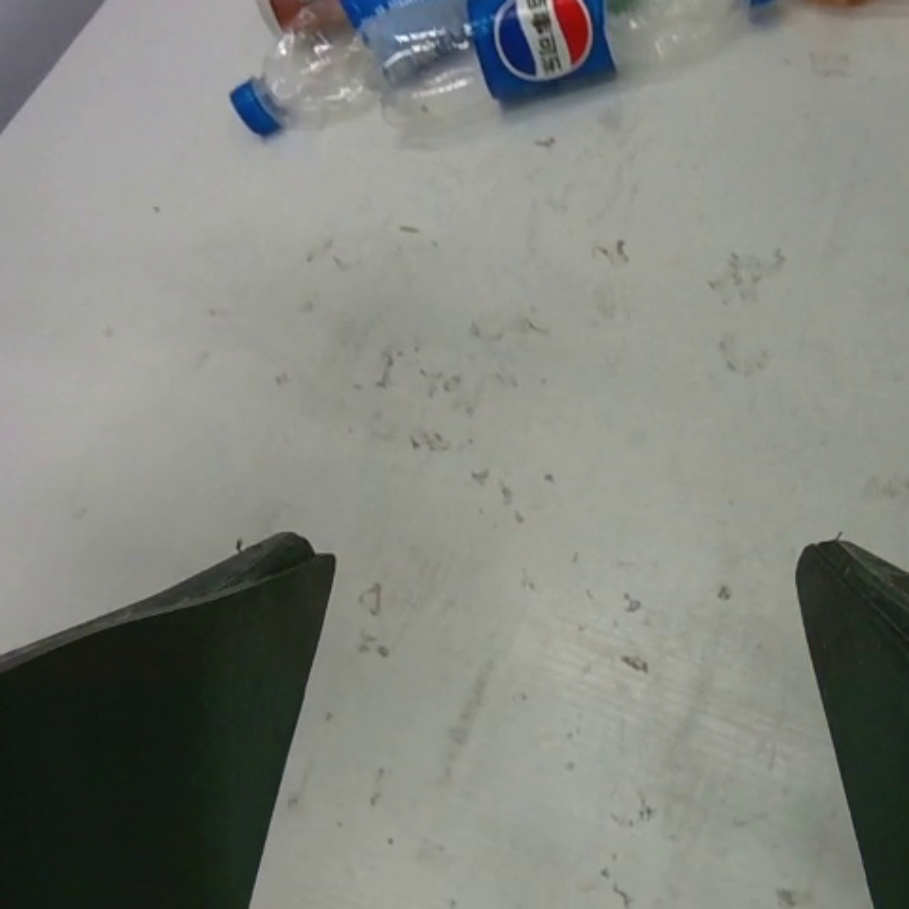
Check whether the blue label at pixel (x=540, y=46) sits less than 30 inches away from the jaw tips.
yes

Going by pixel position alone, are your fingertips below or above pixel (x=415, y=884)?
above

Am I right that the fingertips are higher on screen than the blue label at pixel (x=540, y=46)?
no

